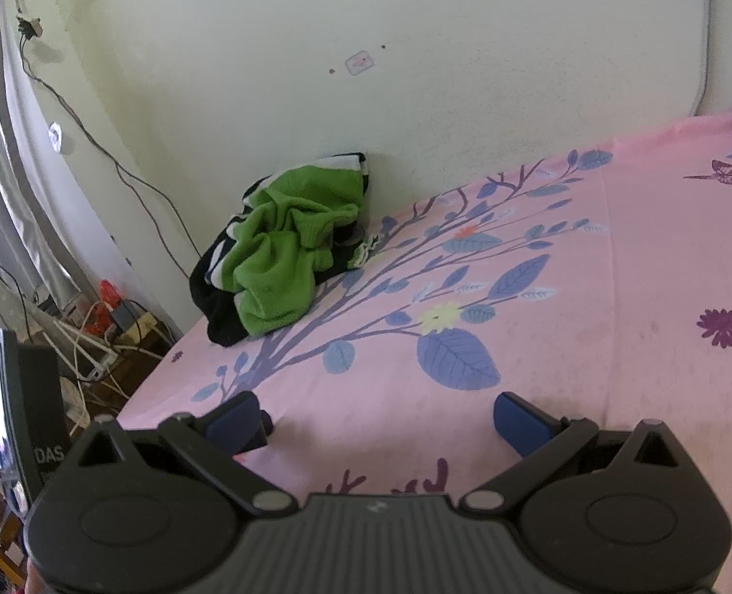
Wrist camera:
Prompt: How far into the scene is pixel 456,223, counting from the camera in centimetres?
Response: 34.8

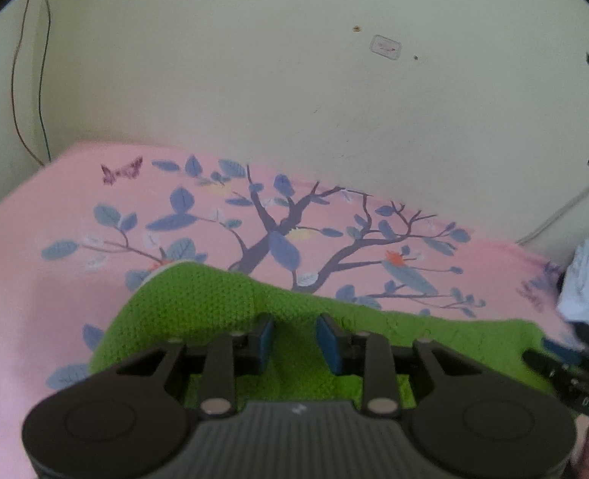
Prompt: How far into the scene is pixel 417,442, counting from the camera in centimetres?
Response: 4.3

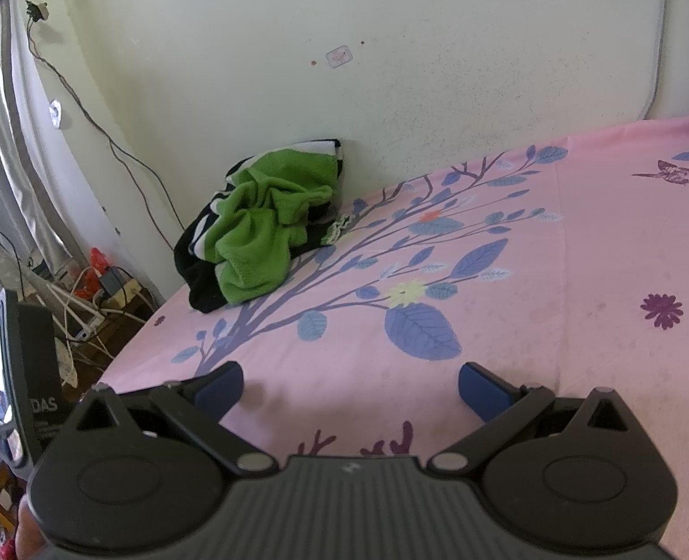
Prompt: How far into the scene is pixel 426,281, counting from the camera in centimetres?
Response: 23.6

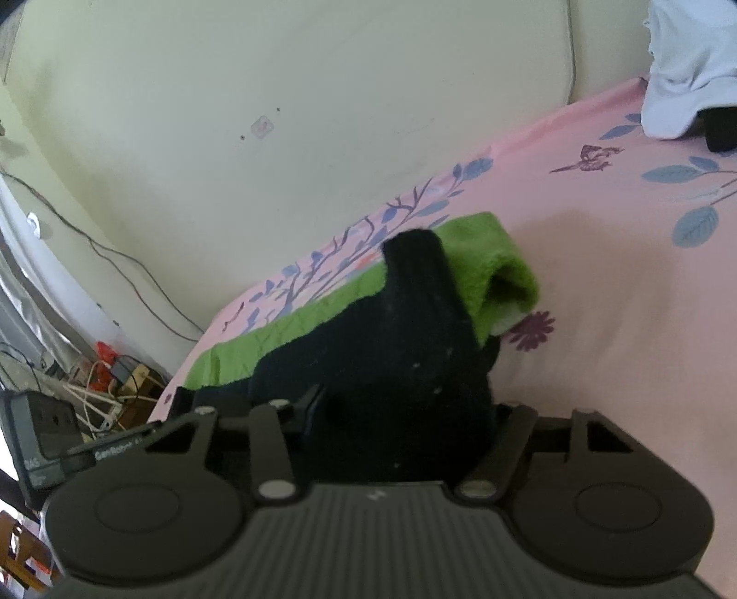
Prompt: How far into the scene is pixel 577,52, counting from the camera in centimetres?
Response: 26.2

